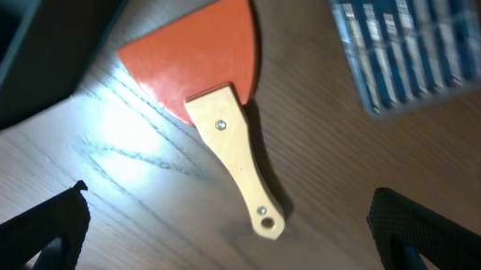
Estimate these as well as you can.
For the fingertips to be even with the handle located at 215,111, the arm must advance 11 cm.
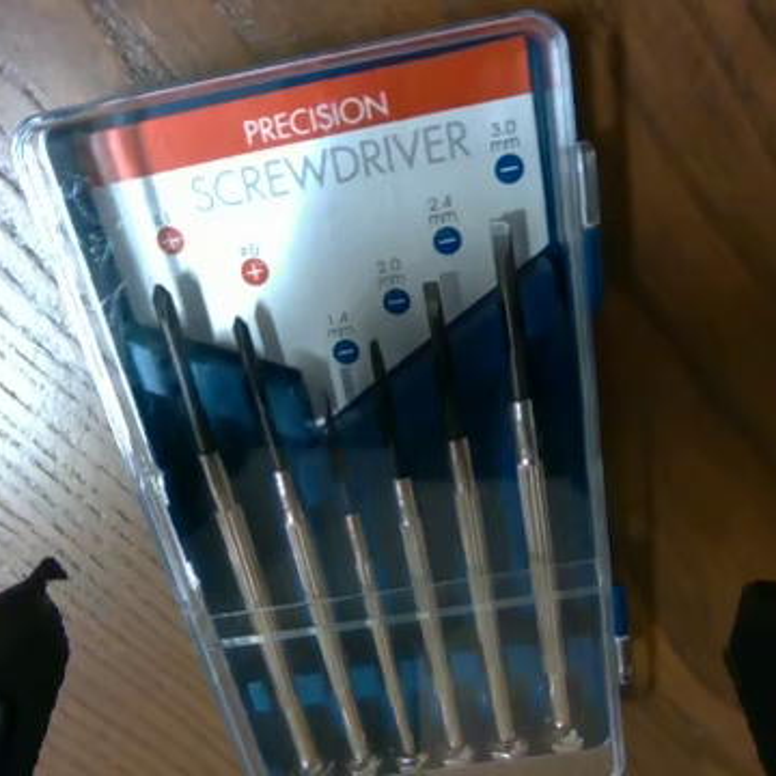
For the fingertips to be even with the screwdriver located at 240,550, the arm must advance 3 cm.
